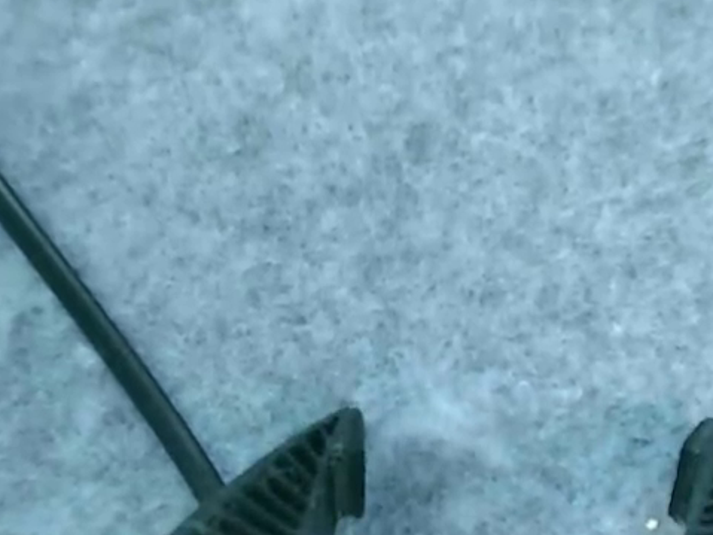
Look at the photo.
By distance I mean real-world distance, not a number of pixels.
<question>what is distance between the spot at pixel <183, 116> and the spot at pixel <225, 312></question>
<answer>3.5 cm</answer>
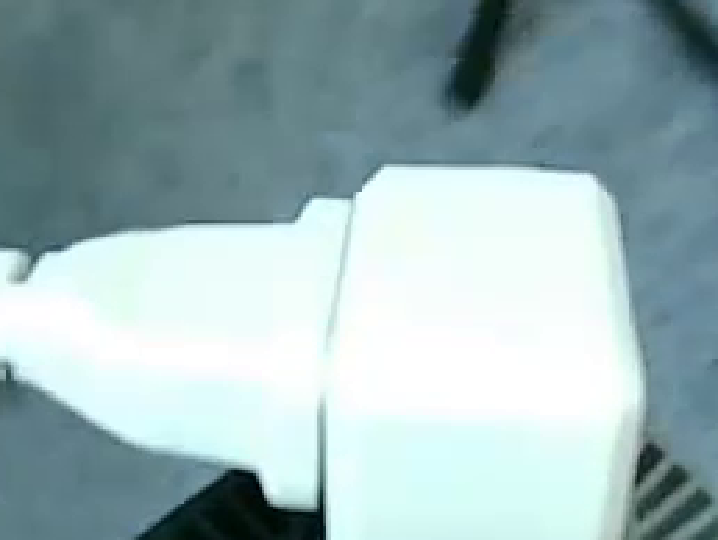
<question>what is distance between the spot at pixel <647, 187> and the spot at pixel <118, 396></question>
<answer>12.4 cm</answer>
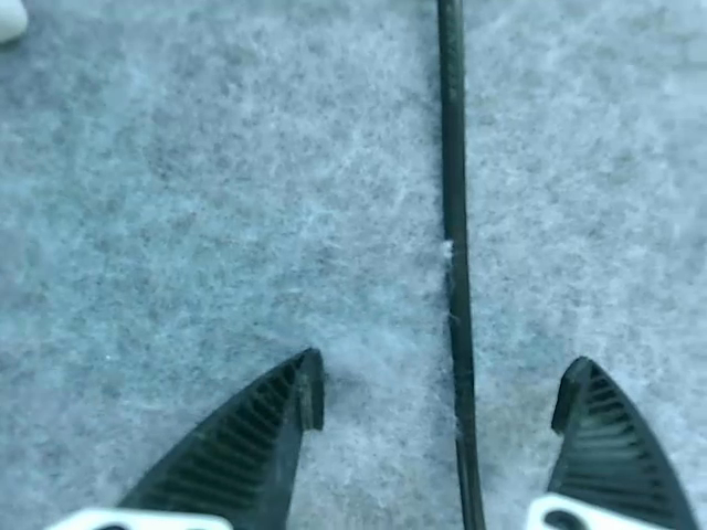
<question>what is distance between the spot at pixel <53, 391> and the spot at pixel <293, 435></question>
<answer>6.3 cm</answer>
